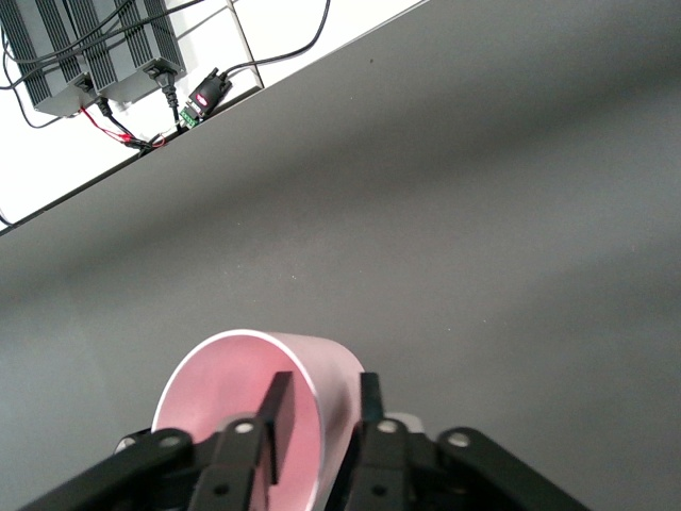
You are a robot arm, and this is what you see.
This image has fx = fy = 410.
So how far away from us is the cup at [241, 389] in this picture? 21.6 centimetres.
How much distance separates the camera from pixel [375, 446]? 11.0 centimetres.
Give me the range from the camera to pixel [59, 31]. 56.3 centimetres.
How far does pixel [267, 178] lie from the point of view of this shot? 54.7 centimetres.
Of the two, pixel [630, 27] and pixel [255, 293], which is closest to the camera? Pixel [630, 27].
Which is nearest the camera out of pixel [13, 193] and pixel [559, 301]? Pixel [559, 301].
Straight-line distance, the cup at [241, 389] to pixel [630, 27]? 50.4 centimetres.
